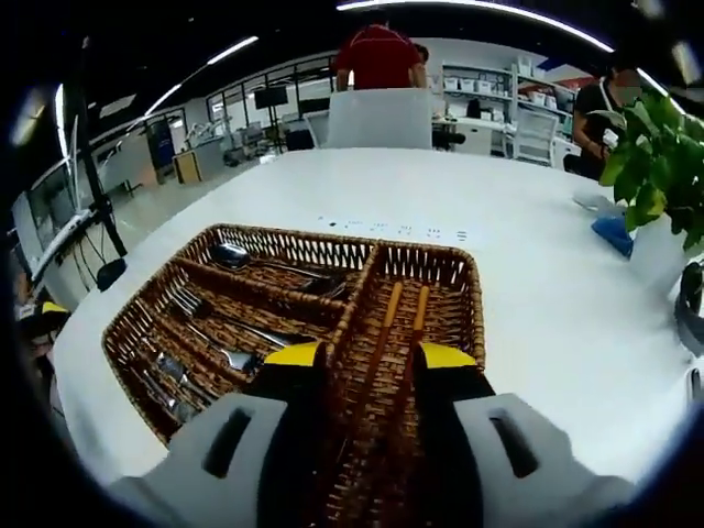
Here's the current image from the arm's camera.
Say which is nearer to the lens: pixel (316, 77) or the white table located at (550, 319).
(a) the white table located at (550, 319) (b) pixel (316, 77)
a
Is pixel (342, 171) nearer to the point the photo was taken from than pixel (184, 265)?
(a) Yes (b) No
b
what is distance of pixel (426, 319) to the camera
(a) 179.0 cm (b) 87.2 cm (c) 20.7 cm (d) 42.5 cm
c
What's nearer the camera in this picture, pixel (273, 77) or pixel (187, 232)?
(a) pixel (273, 77) (b) pixel (187, 232)
b
Give the depth of pixel (556, 285) relative to the camera.
(a) 23.5 cm (b) 34.6 cm
a
I need the actual distance from pixel (316, 77) to the white table located at (550, 319), not the on-screen one.
(a) 537.1 cm (b) 188.0 cm (c) 378.5 cm (d) 266.8 cm
a
